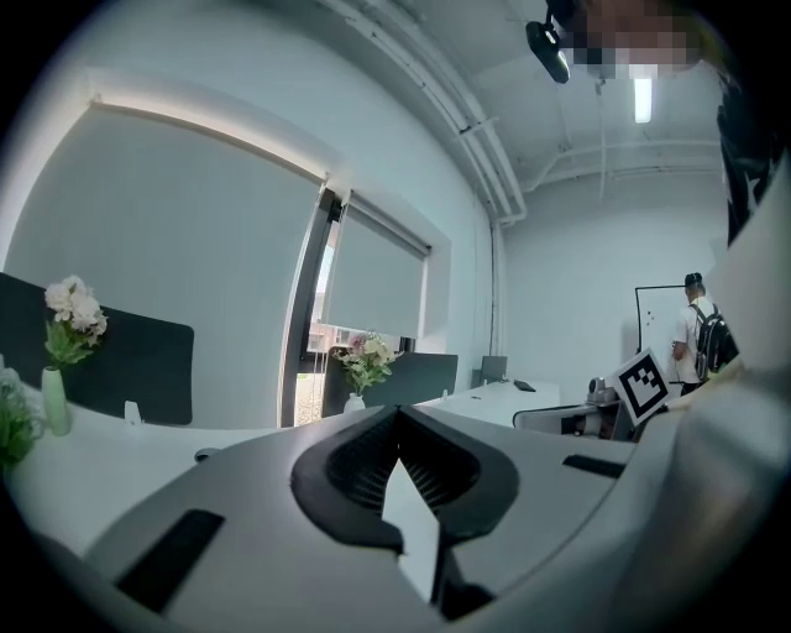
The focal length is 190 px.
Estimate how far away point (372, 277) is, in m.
0.936
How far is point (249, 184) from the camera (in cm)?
47.9
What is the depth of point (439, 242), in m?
1.204
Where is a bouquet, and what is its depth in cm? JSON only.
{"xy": [366, 359], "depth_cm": 49.8}
